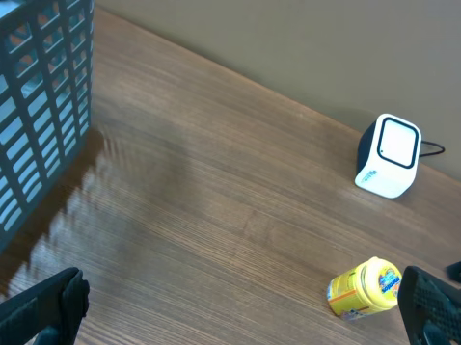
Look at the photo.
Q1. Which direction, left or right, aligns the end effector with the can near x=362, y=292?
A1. right

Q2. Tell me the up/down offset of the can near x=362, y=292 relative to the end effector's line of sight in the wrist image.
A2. 8.1 inches down

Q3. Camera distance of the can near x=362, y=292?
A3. 14.0 inches

